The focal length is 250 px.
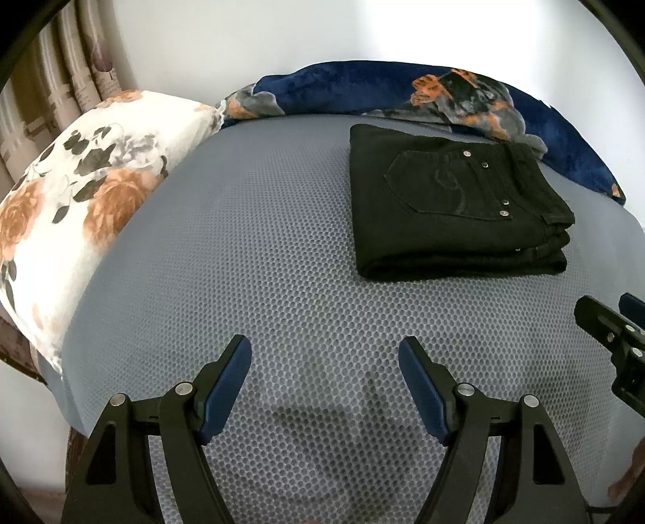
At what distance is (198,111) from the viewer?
1.333 ft

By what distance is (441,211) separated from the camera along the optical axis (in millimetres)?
212

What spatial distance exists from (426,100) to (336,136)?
7.03 inches

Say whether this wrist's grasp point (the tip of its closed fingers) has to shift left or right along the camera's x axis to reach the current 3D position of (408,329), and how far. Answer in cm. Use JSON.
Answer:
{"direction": "right", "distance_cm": 6.8}

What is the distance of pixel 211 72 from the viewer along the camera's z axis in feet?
1.462

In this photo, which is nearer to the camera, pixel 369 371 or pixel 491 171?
pixel 369 371

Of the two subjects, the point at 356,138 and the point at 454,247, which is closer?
the point at 454,247

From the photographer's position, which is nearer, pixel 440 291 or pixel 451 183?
pixel 440 291

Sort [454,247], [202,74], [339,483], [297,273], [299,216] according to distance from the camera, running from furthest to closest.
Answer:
[202,74] → [299,216] → [297,273] → [454,247] → [339,483]

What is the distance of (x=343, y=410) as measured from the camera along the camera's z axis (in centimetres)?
15.7

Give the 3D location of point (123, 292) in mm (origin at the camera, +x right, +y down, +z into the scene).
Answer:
(-247, 25, 232)

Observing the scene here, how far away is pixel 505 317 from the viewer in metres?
0.177

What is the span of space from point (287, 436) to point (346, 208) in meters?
0.224

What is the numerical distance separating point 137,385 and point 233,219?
0.695 feet

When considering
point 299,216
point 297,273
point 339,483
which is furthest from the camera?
point 299,216

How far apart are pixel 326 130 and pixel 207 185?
21.8 cm

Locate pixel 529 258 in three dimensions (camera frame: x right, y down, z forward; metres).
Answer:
(0.203, -0.013, 0.182)

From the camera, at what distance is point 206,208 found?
0.293 metres

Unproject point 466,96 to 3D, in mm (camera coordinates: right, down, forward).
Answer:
(250, -307, 299)

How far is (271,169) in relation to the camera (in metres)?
0.322

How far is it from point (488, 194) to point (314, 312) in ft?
0.725

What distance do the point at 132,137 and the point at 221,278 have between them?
1.322 ft

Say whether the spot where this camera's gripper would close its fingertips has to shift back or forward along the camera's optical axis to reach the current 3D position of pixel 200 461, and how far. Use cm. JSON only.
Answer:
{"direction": "back", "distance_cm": 8.6}

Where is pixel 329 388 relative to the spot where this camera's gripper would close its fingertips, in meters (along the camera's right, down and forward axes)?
(0.005, 0.050, 0.036)

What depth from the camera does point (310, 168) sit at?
313 millimetres

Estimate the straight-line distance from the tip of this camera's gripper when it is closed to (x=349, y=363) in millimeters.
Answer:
60

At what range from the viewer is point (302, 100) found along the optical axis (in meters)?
0.388
